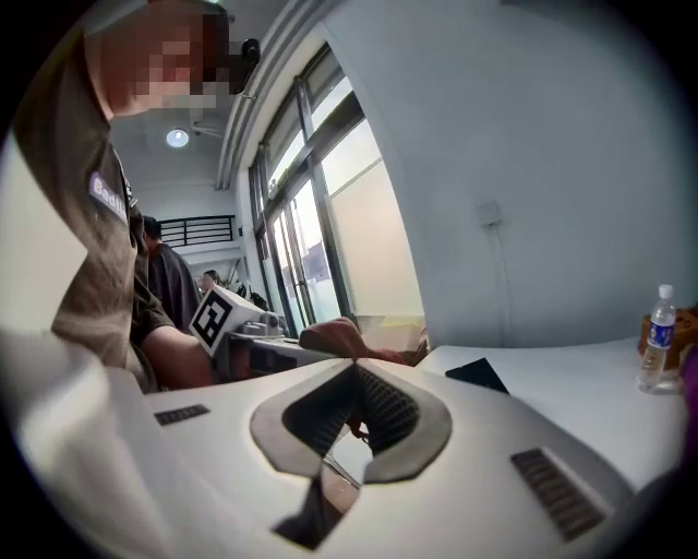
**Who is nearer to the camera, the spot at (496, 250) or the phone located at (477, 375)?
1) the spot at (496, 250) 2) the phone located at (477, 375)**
2

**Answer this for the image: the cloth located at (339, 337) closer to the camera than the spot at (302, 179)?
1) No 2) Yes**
2

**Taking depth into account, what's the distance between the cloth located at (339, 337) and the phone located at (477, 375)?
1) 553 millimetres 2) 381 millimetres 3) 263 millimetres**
2

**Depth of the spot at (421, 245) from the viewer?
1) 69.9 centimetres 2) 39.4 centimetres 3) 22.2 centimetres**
1

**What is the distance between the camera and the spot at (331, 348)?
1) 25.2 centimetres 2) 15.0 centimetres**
2

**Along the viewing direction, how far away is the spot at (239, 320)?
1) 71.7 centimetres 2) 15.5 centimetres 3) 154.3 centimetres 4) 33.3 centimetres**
2

